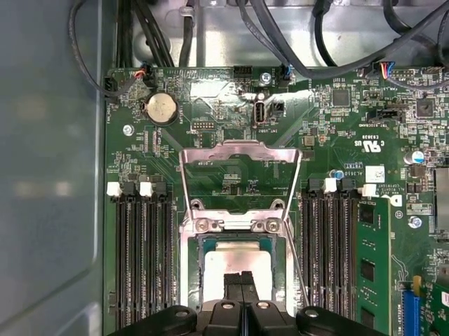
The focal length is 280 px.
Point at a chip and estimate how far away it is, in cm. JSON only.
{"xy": [367, 267], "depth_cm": 16.8}
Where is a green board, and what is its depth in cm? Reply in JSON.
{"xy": [354, 125], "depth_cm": 19.0}
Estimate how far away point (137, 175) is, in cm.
18.9
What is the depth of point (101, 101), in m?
0.19
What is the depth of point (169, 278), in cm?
18.5
